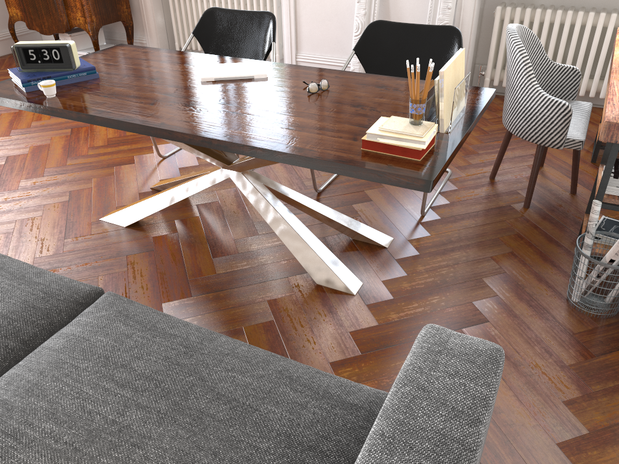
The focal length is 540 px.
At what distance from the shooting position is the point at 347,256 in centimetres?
264

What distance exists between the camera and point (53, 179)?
342 centimetres

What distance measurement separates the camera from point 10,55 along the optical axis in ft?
19.9

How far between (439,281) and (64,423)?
1663 millimetres

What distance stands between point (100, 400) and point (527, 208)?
8.01ft

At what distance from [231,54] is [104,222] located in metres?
1.43

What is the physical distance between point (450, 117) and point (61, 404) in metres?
1.61

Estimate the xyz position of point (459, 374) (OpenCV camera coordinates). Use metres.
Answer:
(0.32, 0.28, 1.13)

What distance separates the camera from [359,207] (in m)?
3.04

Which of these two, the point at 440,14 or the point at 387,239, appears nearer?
the point at 387,239

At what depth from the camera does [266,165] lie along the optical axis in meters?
2.45

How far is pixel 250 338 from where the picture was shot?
2173 mm

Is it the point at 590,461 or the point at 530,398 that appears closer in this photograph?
the point at 590,461

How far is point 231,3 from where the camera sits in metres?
5.23

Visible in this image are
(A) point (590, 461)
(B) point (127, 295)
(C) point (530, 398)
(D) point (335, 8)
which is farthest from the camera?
(D) point (335, 8)

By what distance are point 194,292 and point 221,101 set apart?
0.86 meters

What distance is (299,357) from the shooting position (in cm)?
207

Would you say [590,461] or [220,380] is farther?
[590,461]

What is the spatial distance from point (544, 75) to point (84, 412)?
2972 millimetres

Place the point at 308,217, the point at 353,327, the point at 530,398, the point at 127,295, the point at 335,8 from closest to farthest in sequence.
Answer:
the point at 530,398 < the point at 353,327 < the point at 127,295 < the point at 308,217 < the point at 335,8

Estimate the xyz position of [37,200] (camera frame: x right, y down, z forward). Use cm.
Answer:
(-161, -25, 318)

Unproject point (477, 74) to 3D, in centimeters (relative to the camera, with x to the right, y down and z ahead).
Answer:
(149, -149, 473)

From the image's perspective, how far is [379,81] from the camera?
2517mm
